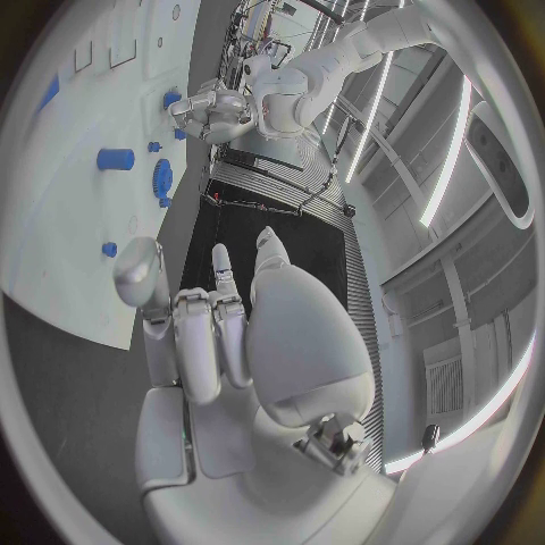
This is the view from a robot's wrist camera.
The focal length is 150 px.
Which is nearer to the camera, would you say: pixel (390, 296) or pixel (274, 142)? Pixel (274, 142).
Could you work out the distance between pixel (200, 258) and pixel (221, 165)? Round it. 61 centimeters.
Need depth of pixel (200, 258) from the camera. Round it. 90 centimeters.
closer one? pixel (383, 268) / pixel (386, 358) Pixel (386, 358).
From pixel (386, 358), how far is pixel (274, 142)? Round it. 224 centimeters.
